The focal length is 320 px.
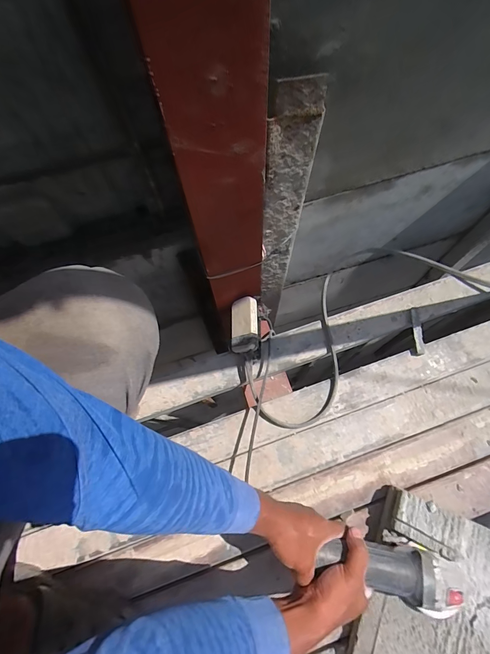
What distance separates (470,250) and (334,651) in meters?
1.093

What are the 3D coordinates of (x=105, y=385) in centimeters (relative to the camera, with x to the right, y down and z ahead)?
(-12.6, 5.3, 28.5)

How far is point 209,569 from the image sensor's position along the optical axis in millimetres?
553

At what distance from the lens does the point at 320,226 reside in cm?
70.4

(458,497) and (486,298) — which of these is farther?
(486,298)

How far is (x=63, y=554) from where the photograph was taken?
22.49 inches

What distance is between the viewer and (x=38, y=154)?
1.590 ft

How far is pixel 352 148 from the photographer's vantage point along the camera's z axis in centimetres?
52.0

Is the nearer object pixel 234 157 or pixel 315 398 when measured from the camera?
pixel 234 157

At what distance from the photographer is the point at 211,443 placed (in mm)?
621

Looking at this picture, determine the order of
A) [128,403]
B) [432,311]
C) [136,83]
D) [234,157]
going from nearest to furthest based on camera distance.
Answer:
[128,403] < [234,157] < [136,83] < [432,311]

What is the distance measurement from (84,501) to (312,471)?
1.460 feet

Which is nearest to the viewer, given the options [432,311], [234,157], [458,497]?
[234,157]

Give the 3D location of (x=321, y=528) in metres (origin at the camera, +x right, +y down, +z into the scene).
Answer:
(0.109, 0.286, 0.449)

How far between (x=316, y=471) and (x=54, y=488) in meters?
0.481

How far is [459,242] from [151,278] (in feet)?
3.158

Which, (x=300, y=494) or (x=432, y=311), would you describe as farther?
(x=432, y=311)

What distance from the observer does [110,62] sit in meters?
0.375

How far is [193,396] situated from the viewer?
25.77 inches

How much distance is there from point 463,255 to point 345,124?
0.812 metres

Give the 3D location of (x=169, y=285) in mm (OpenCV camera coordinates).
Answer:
(-176, -96, 731)

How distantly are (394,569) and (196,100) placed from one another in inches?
24.76

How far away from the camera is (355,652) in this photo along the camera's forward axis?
1.585ft
